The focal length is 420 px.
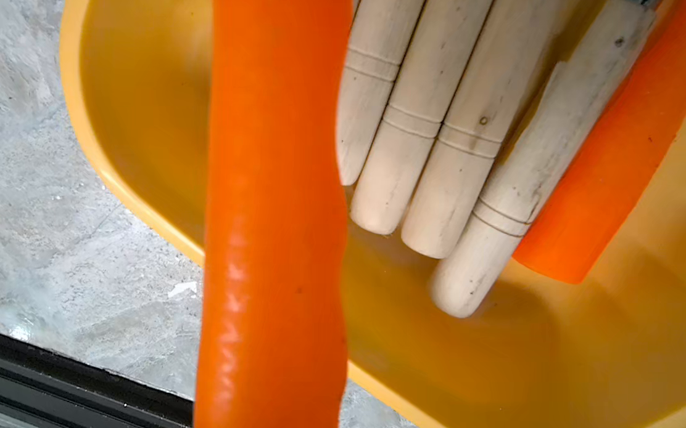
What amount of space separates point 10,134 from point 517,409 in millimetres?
289

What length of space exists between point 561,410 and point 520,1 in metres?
0.151

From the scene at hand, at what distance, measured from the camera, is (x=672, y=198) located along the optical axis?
0.207 meters

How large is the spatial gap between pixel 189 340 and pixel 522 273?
0.639 feet

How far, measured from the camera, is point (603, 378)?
19.3cm

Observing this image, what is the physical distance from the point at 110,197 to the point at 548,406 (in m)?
0.237

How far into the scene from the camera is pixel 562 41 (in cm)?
18.2

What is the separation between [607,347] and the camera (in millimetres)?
201

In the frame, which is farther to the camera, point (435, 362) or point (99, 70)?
point (435, 362)

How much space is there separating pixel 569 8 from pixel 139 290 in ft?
0.815

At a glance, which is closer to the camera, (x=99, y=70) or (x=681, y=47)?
(x=99, y=70)

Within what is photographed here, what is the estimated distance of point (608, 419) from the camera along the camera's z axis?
0.595ft

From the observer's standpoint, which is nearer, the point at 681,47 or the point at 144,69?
the point at 144,69

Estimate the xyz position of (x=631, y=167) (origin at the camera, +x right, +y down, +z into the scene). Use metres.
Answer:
(0.113, -0.017, 0.194)

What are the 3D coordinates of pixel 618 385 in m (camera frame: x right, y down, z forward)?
(0.107, 0.065, 0.188)

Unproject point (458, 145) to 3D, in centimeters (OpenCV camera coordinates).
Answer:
(4.4, -2.5, 18.1)

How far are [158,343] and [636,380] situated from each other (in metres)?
0.247

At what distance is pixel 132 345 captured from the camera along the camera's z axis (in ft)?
0.849

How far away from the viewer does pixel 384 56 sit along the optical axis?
0.170 m

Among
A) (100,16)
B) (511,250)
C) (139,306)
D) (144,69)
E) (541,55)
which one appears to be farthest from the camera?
(139,306)

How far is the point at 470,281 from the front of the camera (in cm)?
20.3

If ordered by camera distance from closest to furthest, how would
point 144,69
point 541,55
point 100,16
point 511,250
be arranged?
point 100,16 → point 144,69 → point 541,55 → point 511,250

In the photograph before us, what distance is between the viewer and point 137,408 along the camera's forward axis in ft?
0.905
